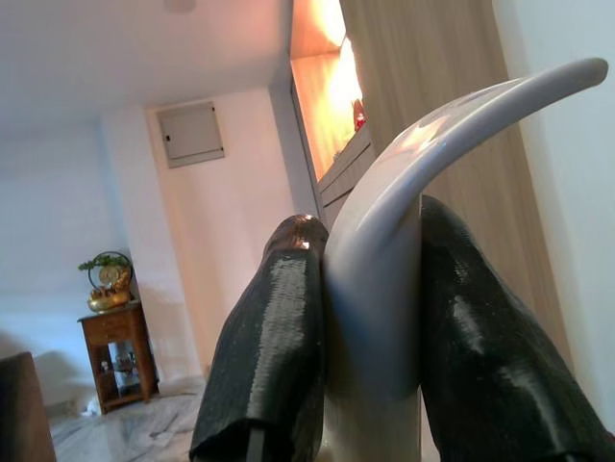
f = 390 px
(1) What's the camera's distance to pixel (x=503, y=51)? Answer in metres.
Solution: about 1.065 metres
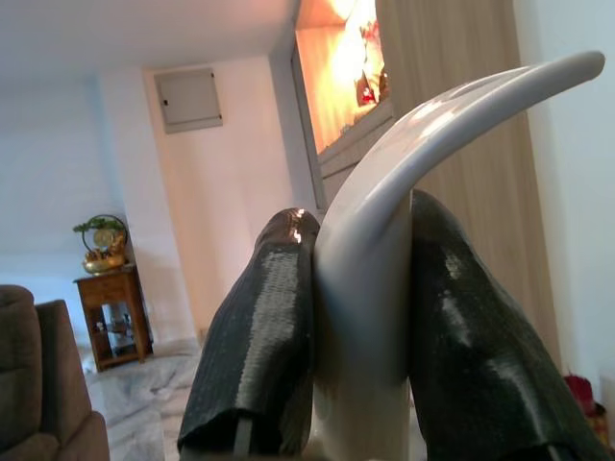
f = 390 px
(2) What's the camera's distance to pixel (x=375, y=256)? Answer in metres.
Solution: about 0.065 metres
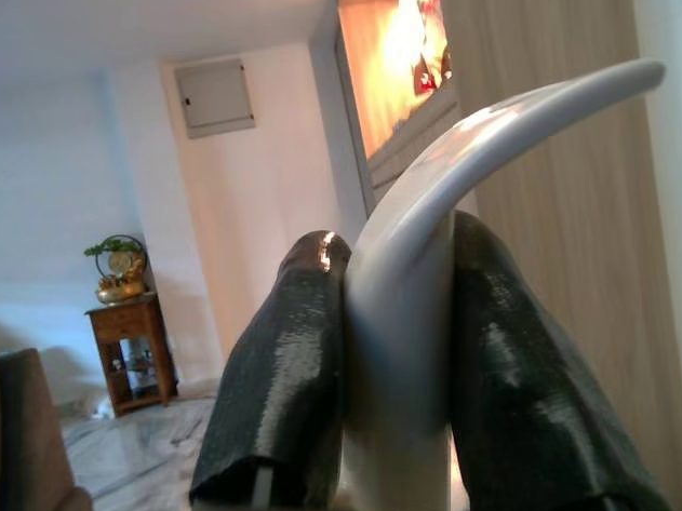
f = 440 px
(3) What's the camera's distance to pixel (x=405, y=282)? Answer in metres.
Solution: about 0.066 metres
